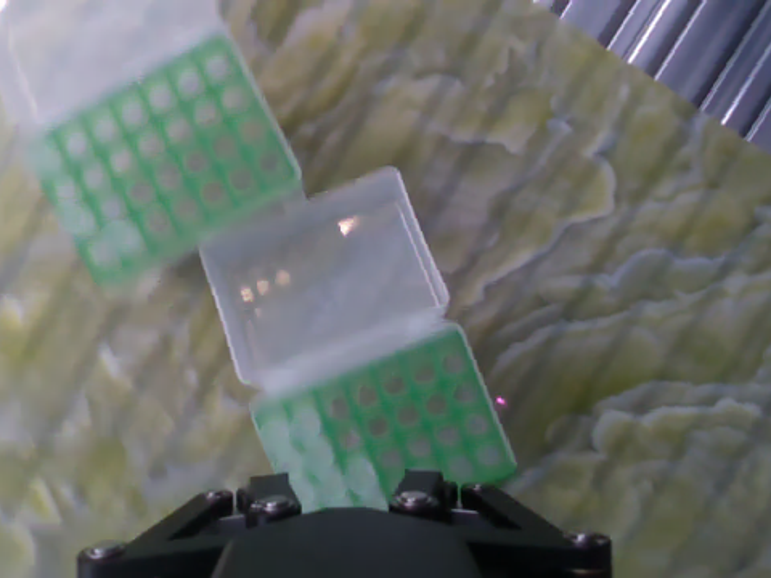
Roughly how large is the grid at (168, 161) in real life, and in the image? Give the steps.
Actual size ≈ 12.3 cm
Endpoints: (62, 221), (267, 107)
Size in pixels = √((267 − 62)² + (221 − 107)²) = 235 px
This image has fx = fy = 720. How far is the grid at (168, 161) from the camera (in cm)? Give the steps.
Distance from the camera = focal length × actual size / size in pixels = 720 × 12.3 / 235 = 37.7 cm
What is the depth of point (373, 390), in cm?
39.5
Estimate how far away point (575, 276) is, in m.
0.521
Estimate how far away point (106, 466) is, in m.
0.529
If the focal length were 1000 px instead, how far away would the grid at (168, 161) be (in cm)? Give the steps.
Distance from the camera = focal length × actual size / size in pixels = 1000 × 12.3 / 235 = 52.3 cm
